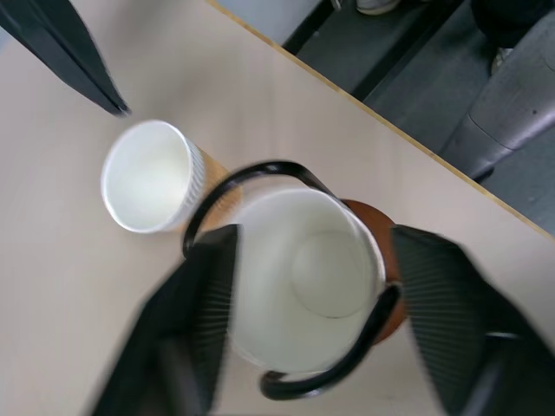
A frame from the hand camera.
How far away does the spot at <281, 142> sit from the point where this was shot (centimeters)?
28.3 centimeters

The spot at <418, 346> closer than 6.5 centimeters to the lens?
no

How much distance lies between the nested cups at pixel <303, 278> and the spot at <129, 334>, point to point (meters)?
0.179 meters

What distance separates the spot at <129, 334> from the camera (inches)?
2.6 inches

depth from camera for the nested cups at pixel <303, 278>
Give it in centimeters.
23.8 centimeters

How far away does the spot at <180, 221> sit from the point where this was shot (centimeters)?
22.2 centimeters

